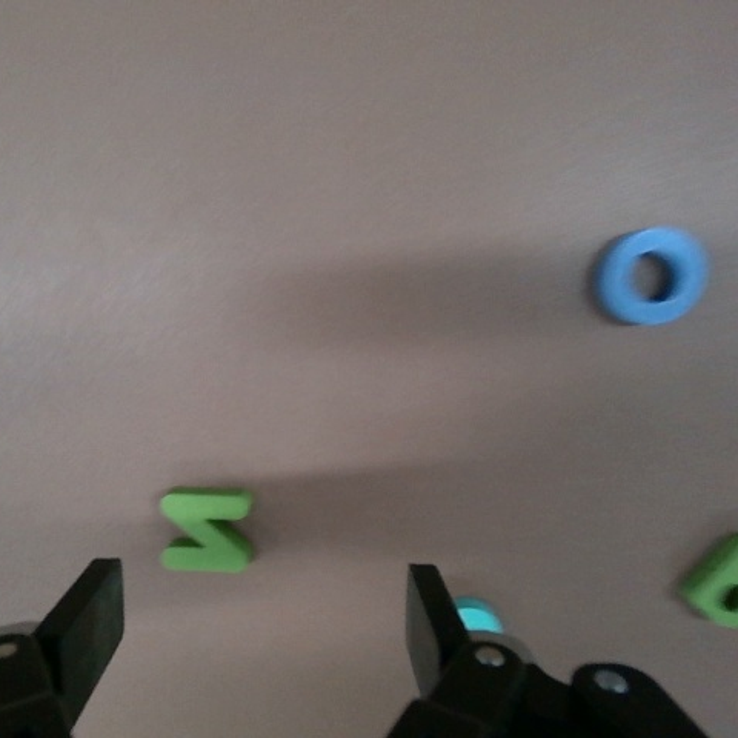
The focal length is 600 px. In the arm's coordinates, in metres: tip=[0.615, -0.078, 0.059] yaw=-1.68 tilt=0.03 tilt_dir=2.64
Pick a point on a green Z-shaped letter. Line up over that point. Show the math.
Green Z-shaped letter: at (208, 531)
Going straight down, the gripper lands at: (276, 521)
Offset right in the picture ≈ -0.024 m
Offset up in the picture ≈ -0.001 m
Picture right, in the arm's axes = (cos(yaw), sin(yaw)) = (cos(-1.68), sin(-1.68)) = (-0.109, -0.994)
Picture up, in the arm's axes = (-sin(yaw), cos(yaw)) = (0.994, -0.109)
Move = offset right × picture right + offset up × picture up = -0.024 × (-0.109, -0.994) + (-0.001) × (0.994, -0.109) = (0.002, 0.024) m
Target = tip + move = (0.615, -0.078) + (0.002, 0.024) = (0.617, -0.054) m
Distance to move = √(0.002² + 0.024²) = 0.024 m
Lined up before the move (within 0.02 m)? 0.024 ≥ 0.02, so no
